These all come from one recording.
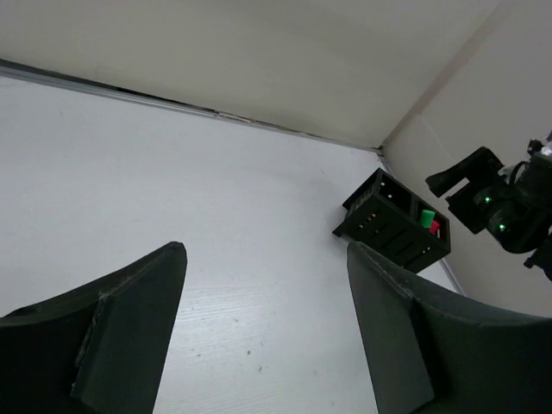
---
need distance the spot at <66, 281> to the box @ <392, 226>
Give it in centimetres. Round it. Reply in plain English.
They're about 51 cm apart.
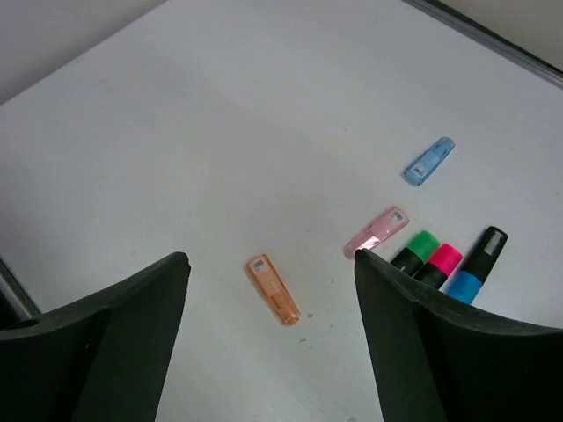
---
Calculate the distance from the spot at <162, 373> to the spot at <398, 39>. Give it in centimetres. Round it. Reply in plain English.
That's roughly 58 cm.
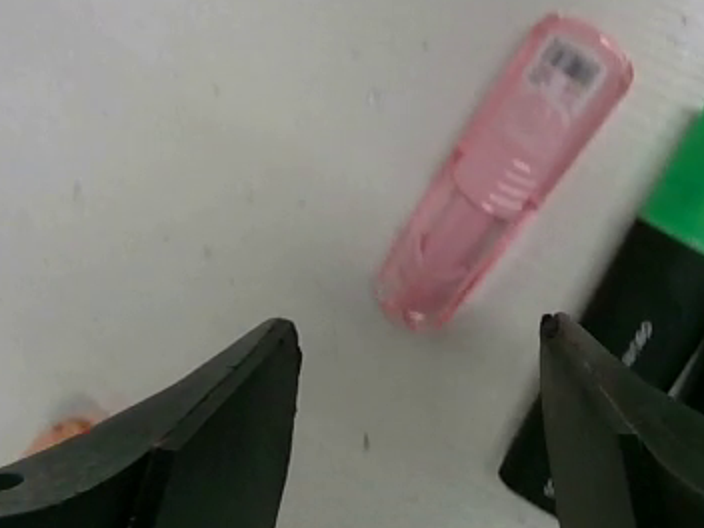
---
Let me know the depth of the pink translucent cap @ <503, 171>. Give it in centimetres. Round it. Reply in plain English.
I'd say 19 cm.
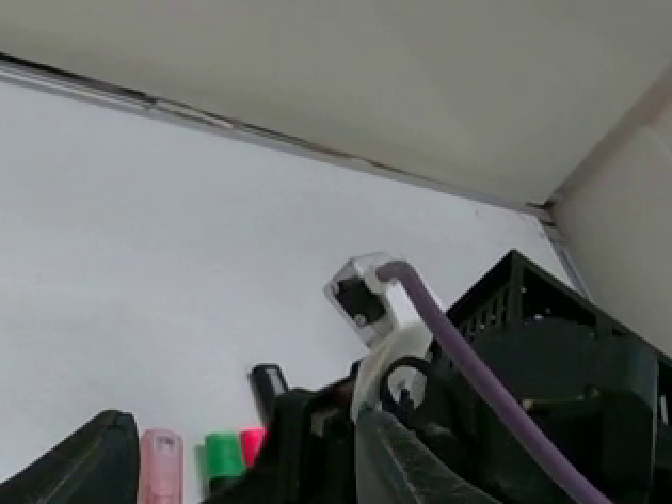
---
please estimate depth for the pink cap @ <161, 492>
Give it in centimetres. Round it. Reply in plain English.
Its depth is about 50 cm.
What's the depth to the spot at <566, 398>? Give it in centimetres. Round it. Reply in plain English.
30 cm.
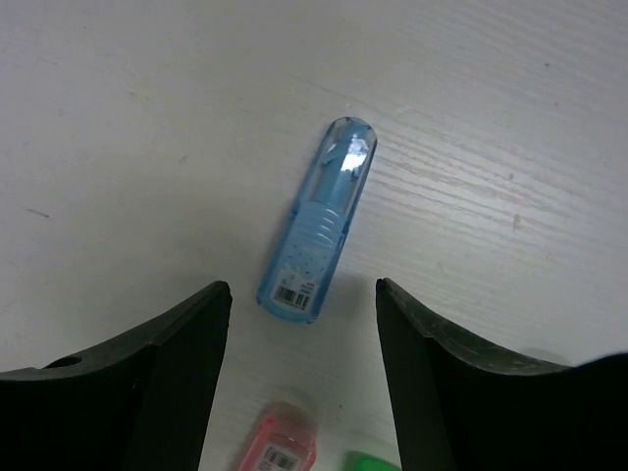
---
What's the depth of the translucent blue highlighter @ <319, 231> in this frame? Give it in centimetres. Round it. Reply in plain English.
15 cm.
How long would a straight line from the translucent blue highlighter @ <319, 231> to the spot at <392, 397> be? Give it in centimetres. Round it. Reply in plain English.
Estimated: 7 cm.
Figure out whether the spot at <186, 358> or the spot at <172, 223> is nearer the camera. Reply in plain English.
the spot at <186, 358>
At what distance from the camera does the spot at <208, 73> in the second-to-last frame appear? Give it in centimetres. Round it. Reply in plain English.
78 cm.
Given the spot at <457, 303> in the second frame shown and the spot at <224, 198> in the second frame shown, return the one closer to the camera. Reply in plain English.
The spot at <457, 303> in the second frame shown.
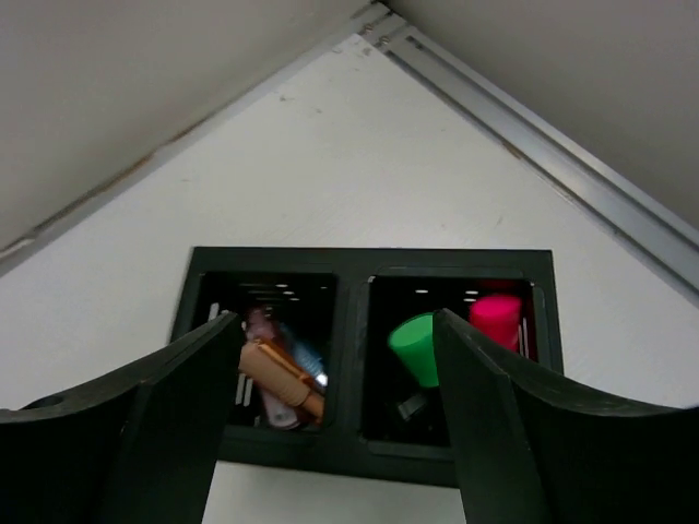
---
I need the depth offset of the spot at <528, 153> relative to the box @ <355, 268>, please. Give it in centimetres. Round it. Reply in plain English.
The spot at <528, 153> is farther by 16 cm.
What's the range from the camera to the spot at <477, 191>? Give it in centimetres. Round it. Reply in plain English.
36 cm or so.
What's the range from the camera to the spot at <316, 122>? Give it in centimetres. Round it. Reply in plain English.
Somewhere near 43 cm.
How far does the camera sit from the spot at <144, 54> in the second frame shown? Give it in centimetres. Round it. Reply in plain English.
The camera is 53 cm from the spot at <144, 54> in the second frame shown.
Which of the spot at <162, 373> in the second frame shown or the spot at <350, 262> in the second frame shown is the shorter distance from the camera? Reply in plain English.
That would be the spot at <162, 373> in the second frame shown.
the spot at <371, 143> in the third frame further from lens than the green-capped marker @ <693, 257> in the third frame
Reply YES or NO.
YES.
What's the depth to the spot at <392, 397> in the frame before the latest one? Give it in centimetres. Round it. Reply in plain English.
12 cm from the camera.
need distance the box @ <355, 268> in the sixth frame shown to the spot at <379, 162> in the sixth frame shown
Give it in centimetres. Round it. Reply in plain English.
It's about 21 cm.
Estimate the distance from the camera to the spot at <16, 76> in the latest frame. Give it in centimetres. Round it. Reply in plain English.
Maybe 35 cm.
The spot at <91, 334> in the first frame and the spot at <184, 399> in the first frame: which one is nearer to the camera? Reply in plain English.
The spot at <91, 334> in the first frame is closer.
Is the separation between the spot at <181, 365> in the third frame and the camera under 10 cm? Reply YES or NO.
NO.
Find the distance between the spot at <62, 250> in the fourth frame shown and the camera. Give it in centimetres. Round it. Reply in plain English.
Close to 59 cm.
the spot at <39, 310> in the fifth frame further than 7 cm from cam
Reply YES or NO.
YES.
